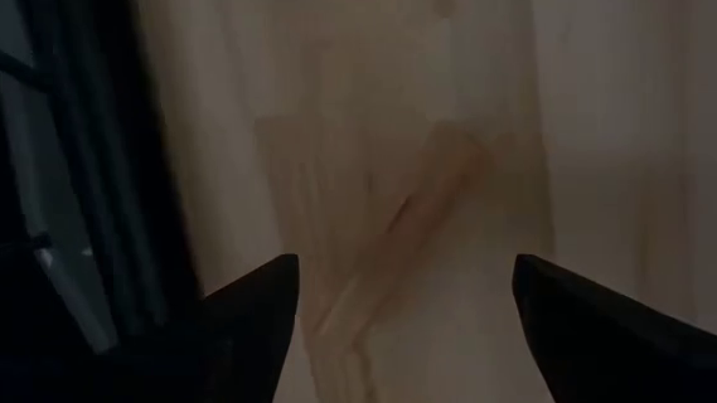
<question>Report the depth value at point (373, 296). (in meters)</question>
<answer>0.150 meters.</answer>
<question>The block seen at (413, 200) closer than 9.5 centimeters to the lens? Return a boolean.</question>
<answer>False</answer>
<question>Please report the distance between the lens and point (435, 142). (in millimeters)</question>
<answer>130 millimeters.</answer>
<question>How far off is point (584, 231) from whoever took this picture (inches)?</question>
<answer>4.8 inches.</answer>
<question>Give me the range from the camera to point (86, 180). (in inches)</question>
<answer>5.9 inches.</answer>
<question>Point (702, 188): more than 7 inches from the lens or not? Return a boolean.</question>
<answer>False</answer>
